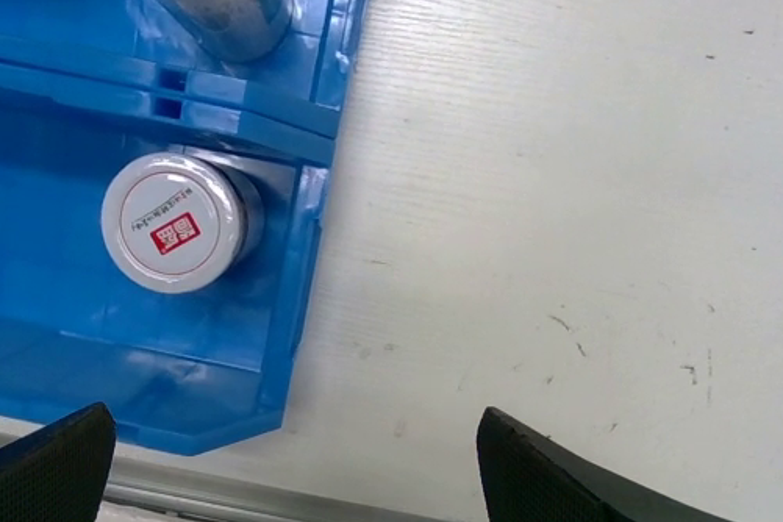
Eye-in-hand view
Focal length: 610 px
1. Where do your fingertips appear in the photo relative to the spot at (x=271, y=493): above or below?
In the photo, the fingertips are above the spot at (x=271, y=493).
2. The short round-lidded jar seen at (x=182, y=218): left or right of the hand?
Confirmed: left.
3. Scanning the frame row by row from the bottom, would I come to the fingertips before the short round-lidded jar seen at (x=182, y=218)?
Yes.
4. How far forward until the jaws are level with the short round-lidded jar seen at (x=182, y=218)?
About 13.1 centimeters along the axis.
